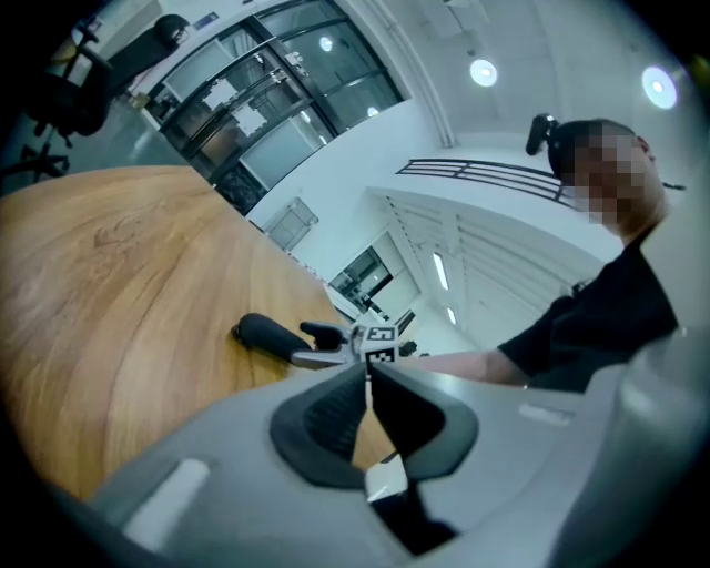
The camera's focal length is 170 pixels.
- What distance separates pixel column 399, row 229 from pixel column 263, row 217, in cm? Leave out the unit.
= 298.5
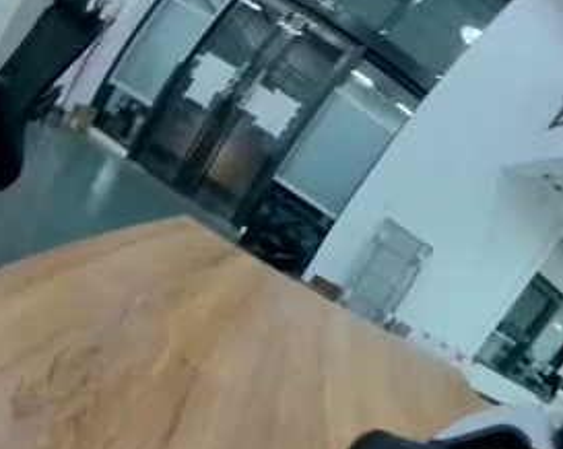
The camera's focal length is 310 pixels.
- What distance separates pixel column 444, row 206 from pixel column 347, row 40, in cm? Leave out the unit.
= 211.3
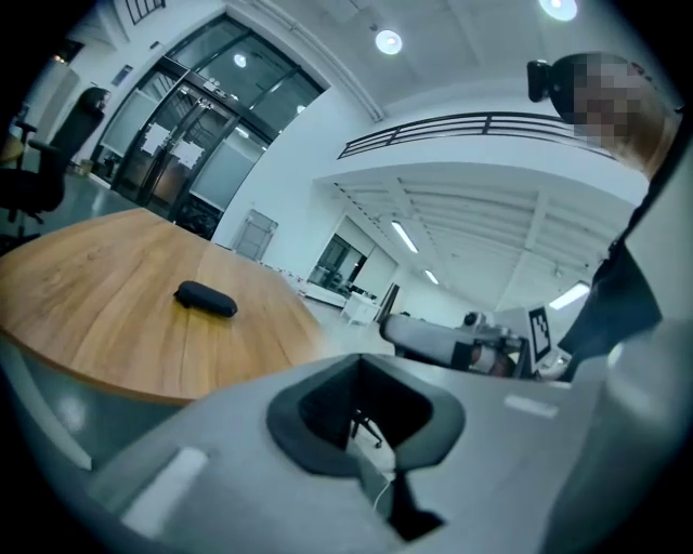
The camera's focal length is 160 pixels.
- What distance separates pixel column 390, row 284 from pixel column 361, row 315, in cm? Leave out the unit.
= 224.1
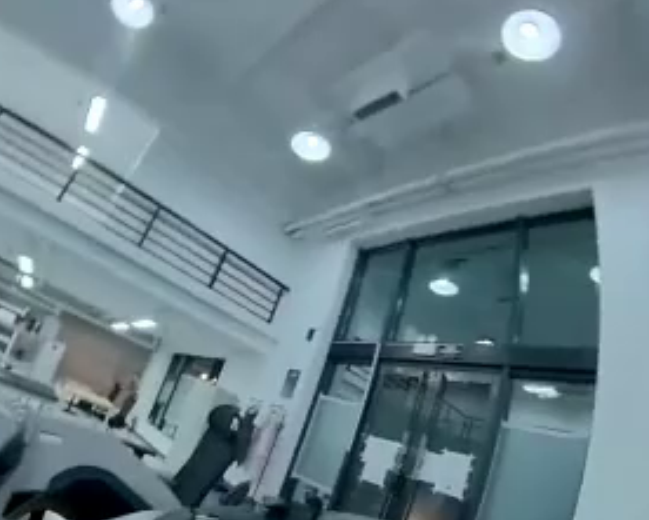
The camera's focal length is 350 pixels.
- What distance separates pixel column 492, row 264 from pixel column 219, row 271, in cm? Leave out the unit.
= 359.3
